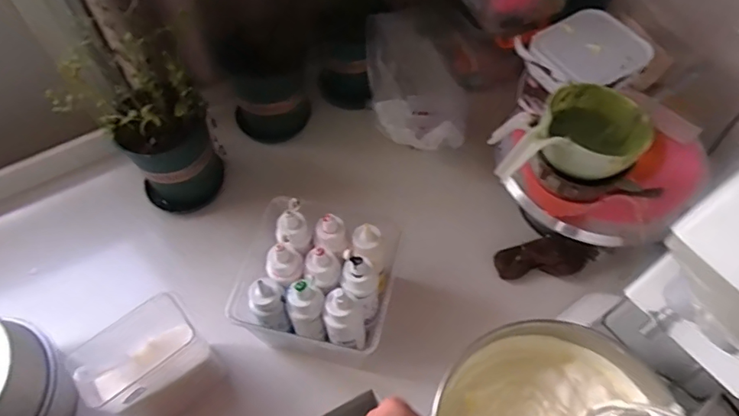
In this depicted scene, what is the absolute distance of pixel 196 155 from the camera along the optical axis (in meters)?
0.793

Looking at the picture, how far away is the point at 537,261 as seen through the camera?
78.9cm

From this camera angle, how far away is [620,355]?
1.612ft

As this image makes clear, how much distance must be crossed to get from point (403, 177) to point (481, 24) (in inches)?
11.71

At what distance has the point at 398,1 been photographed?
1.078 metres

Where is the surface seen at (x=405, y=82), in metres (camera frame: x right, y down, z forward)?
(0.059, -0.208, 0.884)

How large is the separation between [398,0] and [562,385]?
2.707ft

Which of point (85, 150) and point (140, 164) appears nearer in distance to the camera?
point (140, 164)

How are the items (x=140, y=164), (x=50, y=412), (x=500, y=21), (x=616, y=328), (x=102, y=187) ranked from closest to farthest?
(x=616, y=328) < (x=50, y=412) < (x=140, y=164) < (x=500, y=21) < (x=102, y=187)

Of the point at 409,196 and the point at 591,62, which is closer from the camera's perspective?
the point at 591,62

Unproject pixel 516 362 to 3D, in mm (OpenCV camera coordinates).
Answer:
(158, 168, 547)

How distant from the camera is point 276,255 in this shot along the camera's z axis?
2.151 ft

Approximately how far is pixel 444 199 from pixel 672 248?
657 mm

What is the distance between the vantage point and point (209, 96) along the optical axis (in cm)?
101.5

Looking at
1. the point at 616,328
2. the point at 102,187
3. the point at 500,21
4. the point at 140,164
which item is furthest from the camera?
the point at 102,187

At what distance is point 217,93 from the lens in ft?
3.316

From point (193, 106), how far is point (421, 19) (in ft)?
1.880

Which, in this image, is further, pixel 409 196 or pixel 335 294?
pixel 409 196

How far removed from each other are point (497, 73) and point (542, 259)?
0.358 m

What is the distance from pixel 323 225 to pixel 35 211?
634mm

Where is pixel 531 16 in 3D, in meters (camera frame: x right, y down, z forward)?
(0.270, -0.318, 0.897)

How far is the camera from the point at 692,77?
82.0 centimetres

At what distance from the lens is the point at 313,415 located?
2.299 feet
